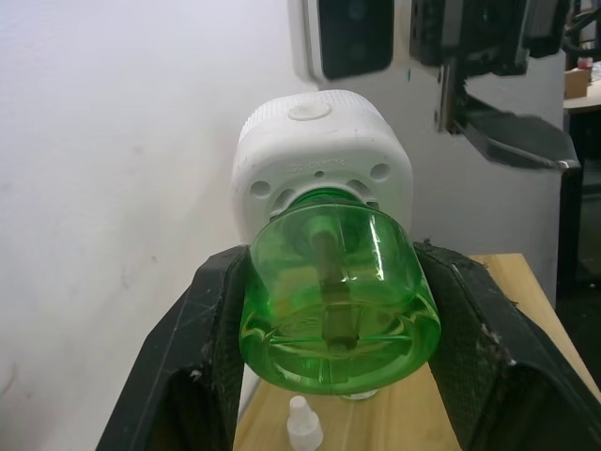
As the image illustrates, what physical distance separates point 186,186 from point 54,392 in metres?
0.164

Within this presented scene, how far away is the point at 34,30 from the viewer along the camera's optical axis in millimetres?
193

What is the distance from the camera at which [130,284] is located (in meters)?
0.232

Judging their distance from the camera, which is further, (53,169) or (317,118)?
(53,169)

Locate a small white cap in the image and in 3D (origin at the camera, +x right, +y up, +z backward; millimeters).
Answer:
(302, 424), at (3, -150, -276)

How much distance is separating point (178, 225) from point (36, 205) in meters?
0.106

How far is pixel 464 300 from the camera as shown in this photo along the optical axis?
6.8cm

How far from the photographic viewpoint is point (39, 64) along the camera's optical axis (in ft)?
0.636

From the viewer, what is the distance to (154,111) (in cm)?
27.1

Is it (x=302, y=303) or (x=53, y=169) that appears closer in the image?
(x=302, y=303)

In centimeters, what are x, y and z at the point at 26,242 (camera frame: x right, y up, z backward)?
(-13.2, -0.9, -17.8)

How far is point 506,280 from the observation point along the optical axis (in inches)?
17.59

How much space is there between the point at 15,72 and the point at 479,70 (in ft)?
0.726

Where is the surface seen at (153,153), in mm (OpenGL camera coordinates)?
(-105, 51, -265)

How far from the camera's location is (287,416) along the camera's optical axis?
30.9 cm

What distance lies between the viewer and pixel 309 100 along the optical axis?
114 millimetres

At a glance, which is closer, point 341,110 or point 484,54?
point 341,110

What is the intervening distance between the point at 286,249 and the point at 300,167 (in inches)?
1.04
